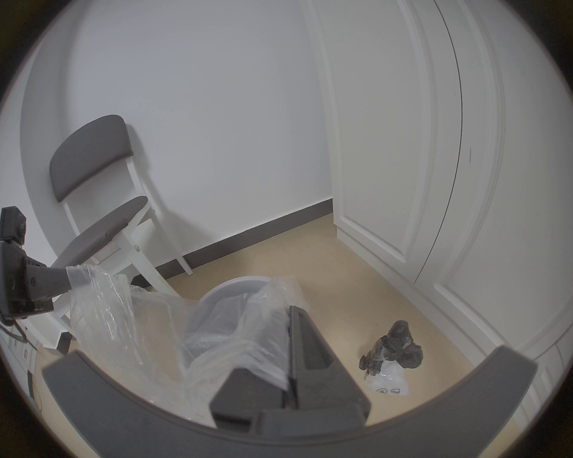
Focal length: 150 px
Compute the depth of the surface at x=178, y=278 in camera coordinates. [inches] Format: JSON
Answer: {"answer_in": 26.7}
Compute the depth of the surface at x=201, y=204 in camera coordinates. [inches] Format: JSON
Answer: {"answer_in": 24.2}
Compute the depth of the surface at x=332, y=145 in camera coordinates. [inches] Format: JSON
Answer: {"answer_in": 18.4}
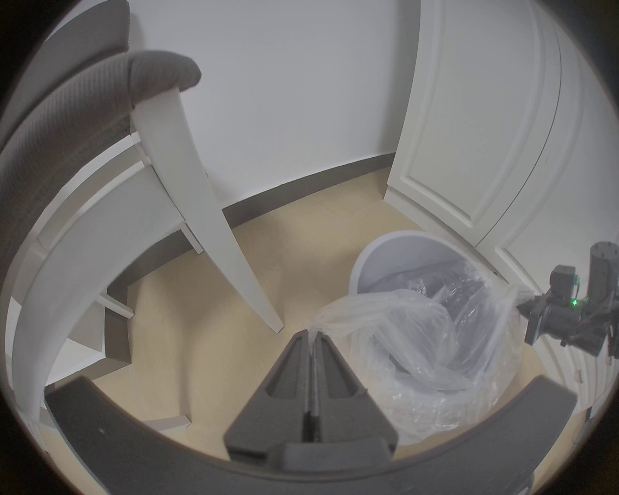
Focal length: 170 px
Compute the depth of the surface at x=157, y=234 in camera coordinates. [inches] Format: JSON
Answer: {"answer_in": 3.1}
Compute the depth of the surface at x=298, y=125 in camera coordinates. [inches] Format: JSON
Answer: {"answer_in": 18.2}
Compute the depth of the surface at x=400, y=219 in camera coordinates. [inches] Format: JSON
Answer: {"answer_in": 23.9}
